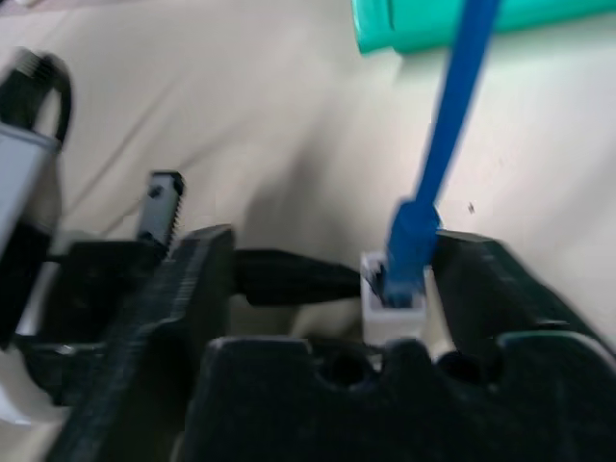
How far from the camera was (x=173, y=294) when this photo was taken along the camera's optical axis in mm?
70

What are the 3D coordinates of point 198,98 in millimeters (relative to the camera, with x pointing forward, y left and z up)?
(229, 62, 79)

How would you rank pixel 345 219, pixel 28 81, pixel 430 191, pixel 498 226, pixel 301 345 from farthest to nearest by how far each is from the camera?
pixel 345 219 → pixel 498 226 → pixel 28 81 → pixel 430 191 → pixel 301 345

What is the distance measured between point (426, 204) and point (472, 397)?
0.041 m

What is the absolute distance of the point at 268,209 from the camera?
18.0cm

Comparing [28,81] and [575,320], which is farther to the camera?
[28,81]

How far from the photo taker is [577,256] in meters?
0.124

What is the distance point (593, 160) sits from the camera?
137 millimetres

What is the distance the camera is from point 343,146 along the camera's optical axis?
0.593 feet

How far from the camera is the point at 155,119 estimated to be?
0.233m

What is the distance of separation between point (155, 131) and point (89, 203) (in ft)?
0.184

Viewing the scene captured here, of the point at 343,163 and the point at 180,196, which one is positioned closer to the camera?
the point at 180,196

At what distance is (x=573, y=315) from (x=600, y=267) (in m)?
0.071

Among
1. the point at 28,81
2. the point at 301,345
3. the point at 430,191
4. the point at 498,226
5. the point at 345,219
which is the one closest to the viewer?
the point at 301,345

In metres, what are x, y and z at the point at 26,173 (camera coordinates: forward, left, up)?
(0.083, 0.061, 0.012)

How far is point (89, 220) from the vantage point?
0.206 metres

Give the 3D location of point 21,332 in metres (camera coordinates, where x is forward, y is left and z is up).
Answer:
(0.106, 0.079, -0.029)

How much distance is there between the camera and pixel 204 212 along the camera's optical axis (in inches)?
7.37

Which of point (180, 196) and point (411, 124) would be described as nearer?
point (180, 196)

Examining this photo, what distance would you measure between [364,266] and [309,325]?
48 mm

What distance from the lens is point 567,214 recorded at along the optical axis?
0.431 ft

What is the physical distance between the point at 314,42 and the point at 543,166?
14.2cm

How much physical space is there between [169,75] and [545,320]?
0.247 m
